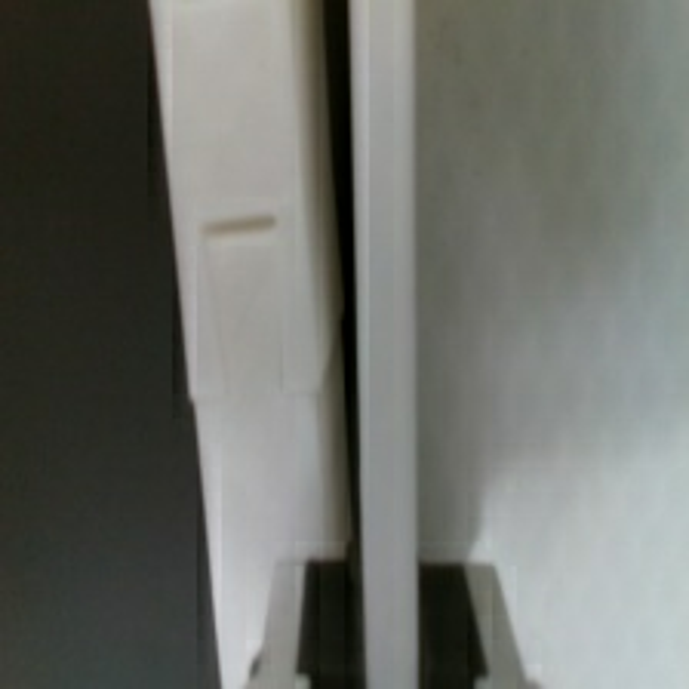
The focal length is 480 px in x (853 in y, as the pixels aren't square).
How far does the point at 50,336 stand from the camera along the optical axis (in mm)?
110

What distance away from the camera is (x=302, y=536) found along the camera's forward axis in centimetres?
8.0

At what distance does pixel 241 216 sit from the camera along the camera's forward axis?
74 millimetres

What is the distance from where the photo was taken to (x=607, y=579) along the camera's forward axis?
0.081m

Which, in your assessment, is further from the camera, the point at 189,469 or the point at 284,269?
the point at 189,469

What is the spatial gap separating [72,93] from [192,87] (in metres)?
0.047

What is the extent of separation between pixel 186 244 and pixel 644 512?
0.077 meters

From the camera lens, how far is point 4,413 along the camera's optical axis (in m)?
0.115

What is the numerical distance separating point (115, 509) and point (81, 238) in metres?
0.036

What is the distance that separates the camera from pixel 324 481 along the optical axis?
0.256ft

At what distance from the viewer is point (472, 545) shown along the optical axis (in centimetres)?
8.3

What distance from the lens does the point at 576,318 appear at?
7.6cm

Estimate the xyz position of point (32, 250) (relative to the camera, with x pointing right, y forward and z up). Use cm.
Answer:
(-7.0, 10.8, 1.1)

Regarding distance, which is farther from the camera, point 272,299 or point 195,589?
point 195,589

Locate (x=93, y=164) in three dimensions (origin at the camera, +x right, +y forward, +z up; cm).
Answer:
(-5.4, 10.3, 2.1)

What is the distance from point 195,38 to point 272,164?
15mm

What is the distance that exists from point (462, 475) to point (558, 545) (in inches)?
0.67

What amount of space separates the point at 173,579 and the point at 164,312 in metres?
0.037

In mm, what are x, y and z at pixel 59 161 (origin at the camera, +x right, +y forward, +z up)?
(-62, 104, 21)

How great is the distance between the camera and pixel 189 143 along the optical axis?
0.238ft

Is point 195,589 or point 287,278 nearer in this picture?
point 287,278
